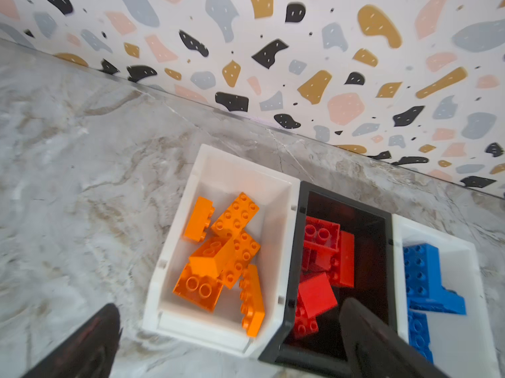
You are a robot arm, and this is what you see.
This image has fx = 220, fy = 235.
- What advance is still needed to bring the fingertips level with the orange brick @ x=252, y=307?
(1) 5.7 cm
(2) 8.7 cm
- 2
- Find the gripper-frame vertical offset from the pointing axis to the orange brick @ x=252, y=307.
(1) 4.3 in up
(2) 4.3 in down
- 2
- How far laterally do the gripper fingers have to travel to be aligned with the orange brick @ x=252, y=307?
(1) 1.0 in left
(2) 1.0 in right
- 2
